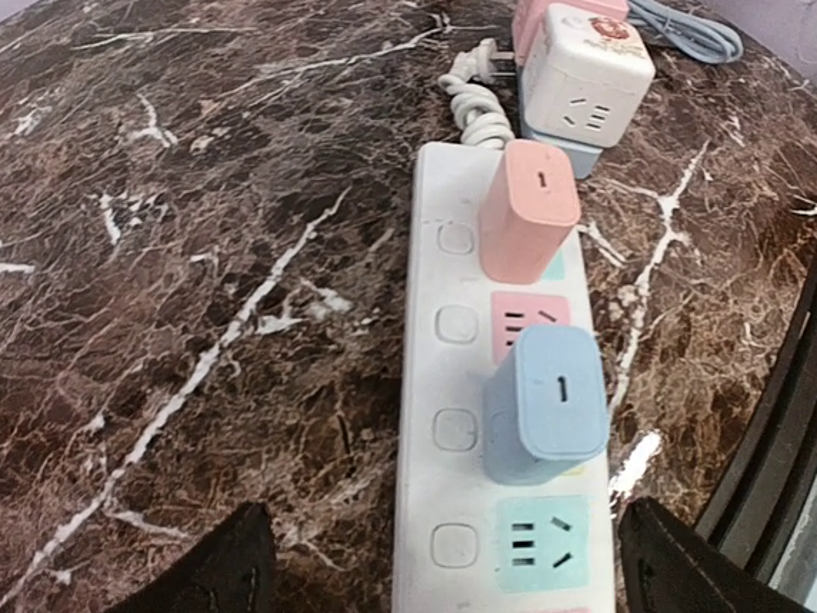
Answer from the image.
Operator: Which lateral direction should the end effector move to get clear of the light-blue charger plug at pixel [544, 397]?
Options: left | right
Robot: left
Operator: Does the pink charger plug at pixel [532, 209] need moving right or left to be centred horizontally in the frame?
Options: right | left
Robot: left
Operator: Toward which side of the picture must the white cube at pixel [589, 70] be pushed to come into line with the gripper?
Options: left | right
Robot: left
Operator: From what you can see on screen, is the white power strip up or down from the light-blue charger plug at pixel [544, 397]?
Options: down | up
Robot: down
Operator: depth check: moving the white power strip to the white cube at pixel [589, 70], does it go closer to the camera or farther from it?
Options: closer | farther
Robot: farther
